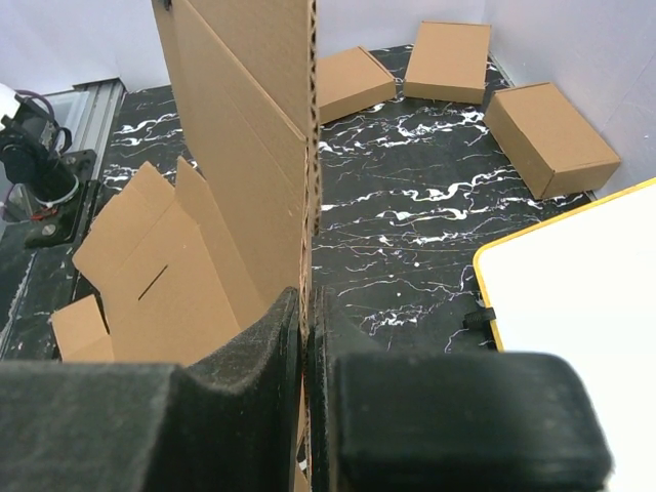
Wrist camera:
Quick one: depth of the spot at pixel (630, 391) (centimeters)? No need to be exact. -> 33 cm.
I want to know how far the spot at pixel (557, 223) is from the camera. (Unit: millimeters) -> 425 mm.
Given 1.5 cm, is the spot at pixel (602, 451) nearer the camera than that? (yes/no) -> No.
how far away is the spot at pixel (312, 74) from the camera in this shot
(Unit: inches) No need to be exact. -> 5 in.
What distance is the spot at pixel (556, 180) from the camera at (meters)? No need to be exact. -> 0.52 m.
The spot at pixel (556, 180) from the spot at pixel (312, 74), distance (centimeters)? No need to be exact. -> 49 cm.
